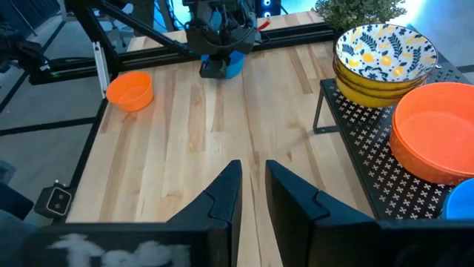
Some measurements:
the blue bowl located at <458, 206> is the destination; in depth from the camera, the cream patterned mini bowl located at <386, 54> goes closer
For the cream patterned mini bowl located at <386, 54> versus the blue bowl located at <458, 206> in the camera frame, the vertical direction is up.
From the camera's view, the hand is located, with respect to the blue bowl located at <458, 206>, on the left.
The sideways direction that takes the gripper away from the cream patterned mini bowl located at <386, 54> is left.
